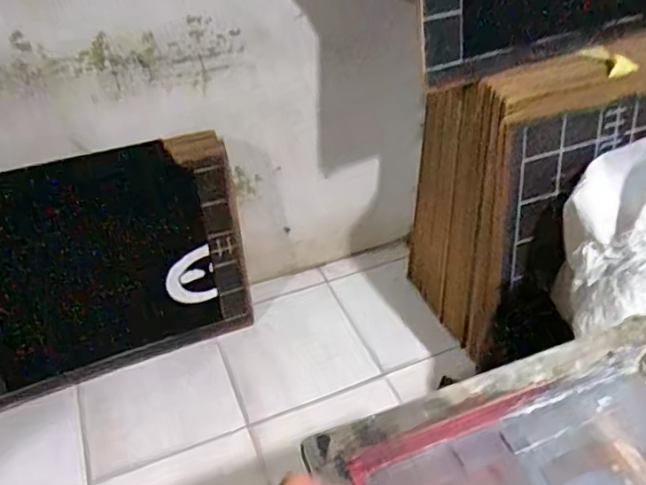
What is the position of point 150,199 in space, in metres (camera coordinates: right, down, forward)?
(-0.412, -0.102, 1.338)

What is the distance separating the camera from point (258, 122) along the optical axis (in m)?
1.396

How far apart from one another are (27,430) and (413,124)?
1304 mm

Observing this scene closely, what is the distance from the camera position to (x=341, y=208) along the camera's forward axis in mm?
1678

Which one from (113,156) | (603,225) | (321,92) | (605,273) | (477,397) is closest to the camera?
(477,397)

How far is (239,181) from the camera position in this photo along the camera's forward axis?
148.2 cm

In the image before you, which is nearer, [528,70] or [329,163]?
[528,70]

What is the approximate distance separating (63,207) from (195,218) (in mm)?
300

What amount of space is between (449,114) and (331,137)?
1.177 feet

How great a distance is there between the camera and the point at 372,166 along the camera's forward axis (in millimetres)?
1624

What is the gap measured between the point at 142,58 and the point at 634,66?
103.6 centimetres

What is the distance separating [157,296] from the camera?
149.2 centimetres

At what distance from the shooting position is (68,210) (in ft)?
4.184

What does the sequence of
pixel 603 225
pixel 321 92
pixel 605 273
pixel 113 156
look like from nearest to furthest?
1. pixel 605 273
2. pixel 603 225
3. pixel 113 156
4. pixel 321 92

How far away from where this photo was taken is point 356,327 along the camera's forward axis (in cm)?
183.9

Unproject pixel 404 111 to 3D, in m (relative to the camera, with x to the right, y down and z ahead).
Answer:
(0.226, -0.365, 1.557)

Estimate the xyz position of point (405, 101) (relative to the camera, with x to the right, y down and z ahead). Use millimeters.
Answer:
(227, -389, 1545)

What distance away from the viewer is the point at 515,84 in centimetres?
114.7

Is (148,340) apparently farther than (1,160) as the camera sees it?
Yes

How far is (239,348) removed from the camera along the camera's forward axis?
1800 millimetres

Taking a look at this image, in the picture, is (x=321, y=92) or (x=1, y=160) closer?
(x=1, y=160)

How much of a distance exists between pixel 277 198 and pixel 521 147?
69.2 cm

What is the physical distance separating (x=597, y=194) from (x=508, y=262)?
0.268 metres
